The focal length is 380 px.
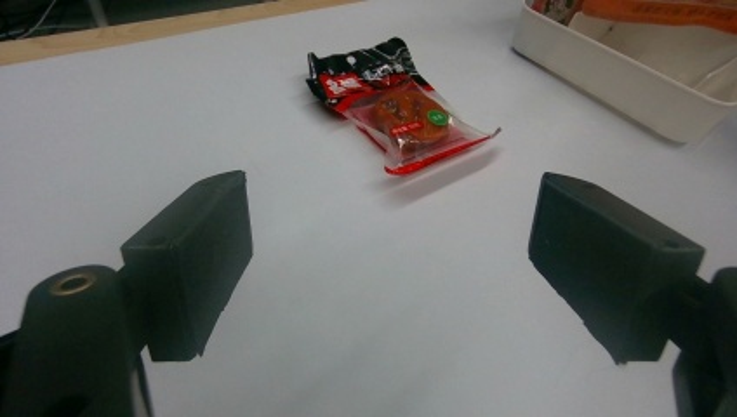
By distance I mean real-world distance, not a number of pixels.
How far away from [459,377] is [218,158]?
20.4 cm

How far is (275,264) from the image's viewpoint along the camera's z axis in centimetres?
21.4

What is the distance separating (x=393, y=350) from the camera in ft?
0.63

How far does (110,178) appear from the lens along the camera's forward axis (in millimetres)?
235

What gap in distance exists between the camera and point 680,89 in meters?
0.33

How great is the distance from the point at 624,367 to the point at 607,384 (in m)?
0.02

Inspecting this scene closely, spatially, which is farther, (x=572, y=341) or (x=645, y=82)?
(x=645, y=82)

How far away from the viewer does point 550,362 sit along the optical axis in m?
0.20

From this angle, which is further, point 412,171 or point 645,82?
point 645,82

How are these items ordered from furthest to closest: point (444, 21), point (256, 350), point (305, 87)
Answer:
point (444, 21)
point (305, 87)
point (256, 350)

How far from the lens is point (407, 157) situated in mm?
268

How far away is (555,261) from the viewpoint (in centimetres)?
9.2

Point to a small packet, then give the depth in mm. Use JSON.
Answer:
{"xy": [400, 108], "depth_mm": 297}

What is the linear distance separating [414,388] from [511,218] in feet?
0.47

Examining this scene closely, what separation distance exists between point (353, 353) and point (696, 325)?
149 mm

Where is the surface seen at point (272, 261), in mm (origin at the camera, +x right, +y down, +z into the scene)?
(-55, 30, 215)

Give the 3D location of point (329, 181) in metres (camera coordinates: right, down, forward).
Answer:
(-0.027, -0.019, 0.263)

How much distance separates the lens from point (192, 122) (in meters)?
0.28
